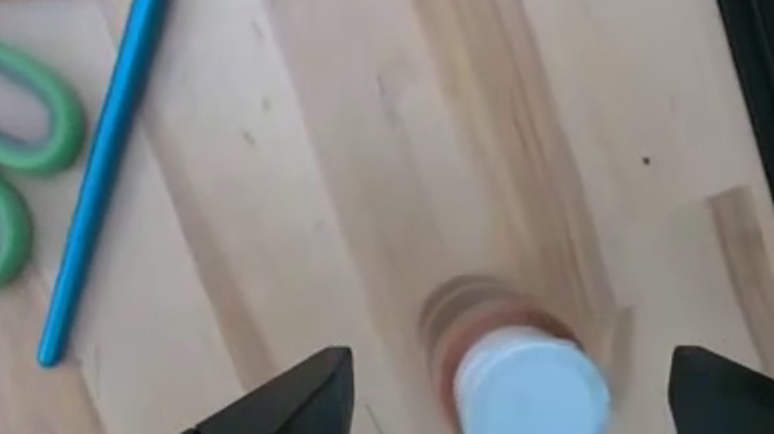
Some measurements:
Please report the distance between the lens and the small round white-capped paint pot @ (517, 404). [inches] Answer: 4.5 inches.
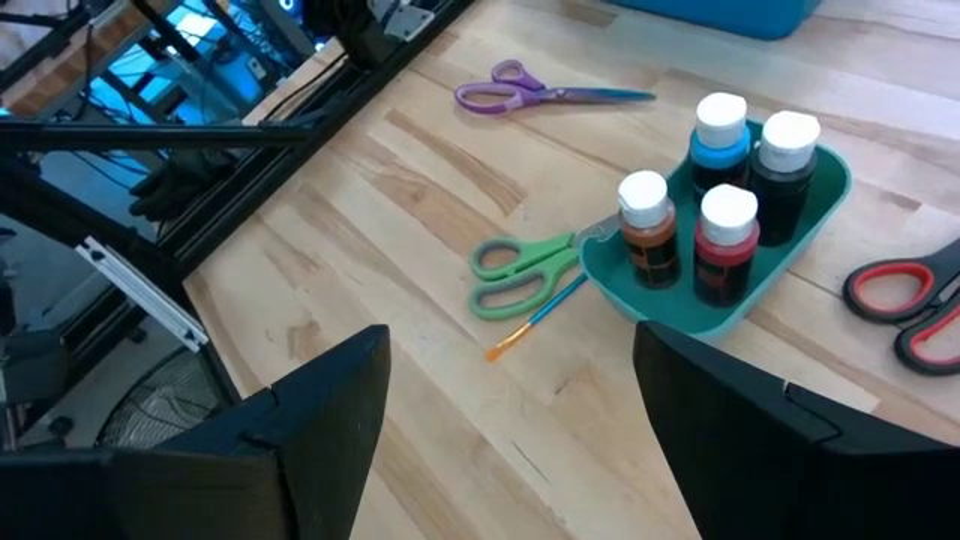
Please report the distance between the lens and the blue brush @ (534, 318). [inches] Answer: 14.8 inches.
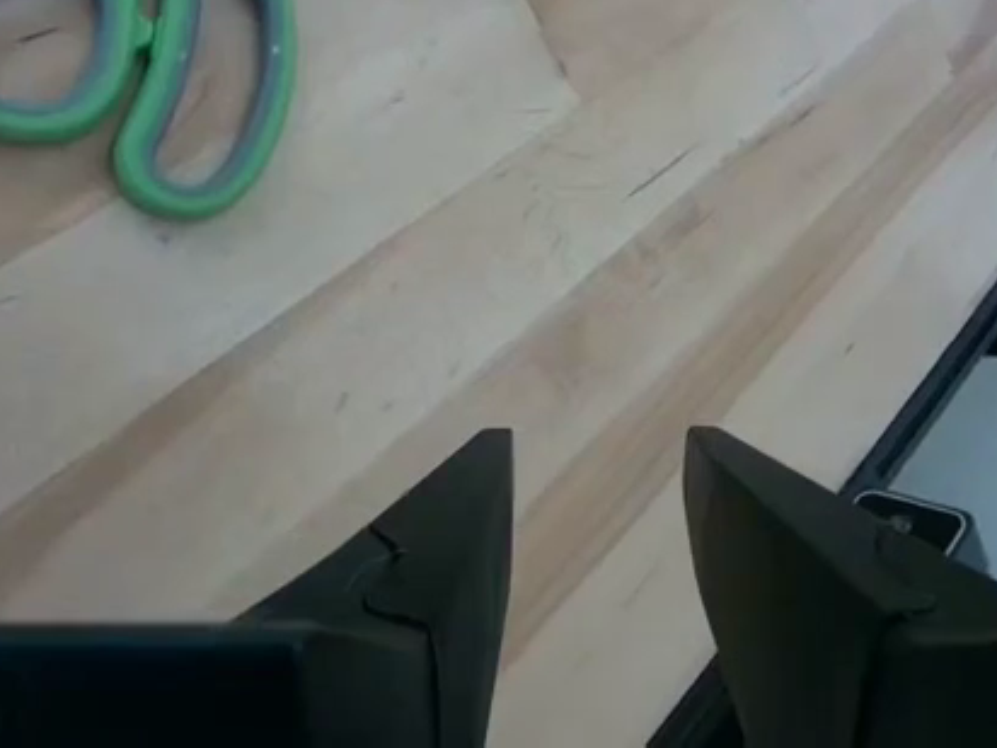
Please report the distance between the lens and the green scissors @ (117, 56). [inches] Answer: 7.0 inches.
